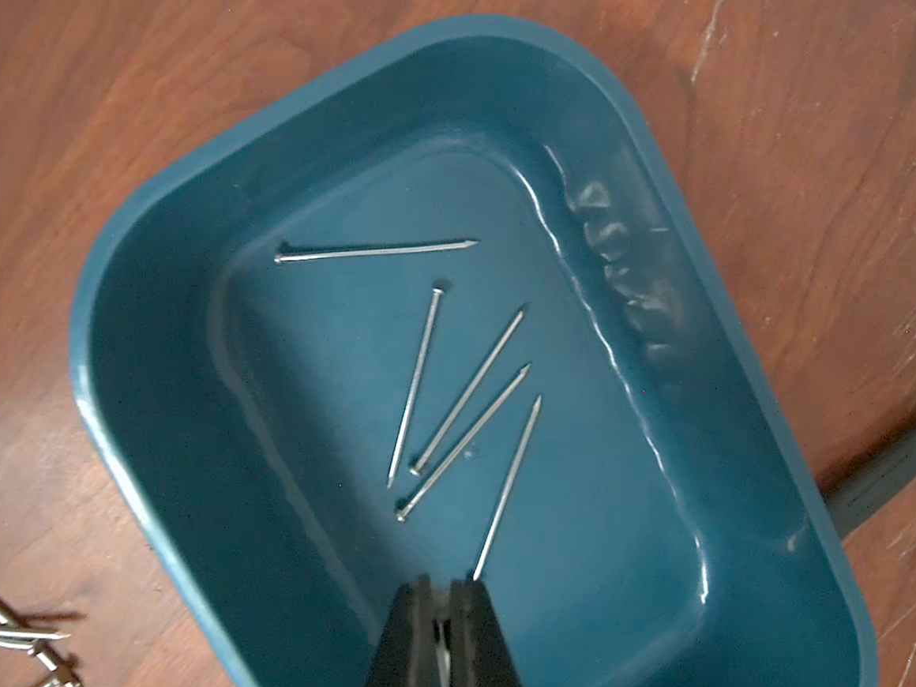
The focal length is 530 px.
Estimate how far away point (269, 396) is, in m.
0.194
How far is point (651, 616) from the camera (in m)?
0.216
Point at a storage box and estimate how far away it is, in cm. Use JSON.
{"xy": [104, 356], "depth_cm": 13.5}
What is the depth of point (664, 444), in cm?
21.0
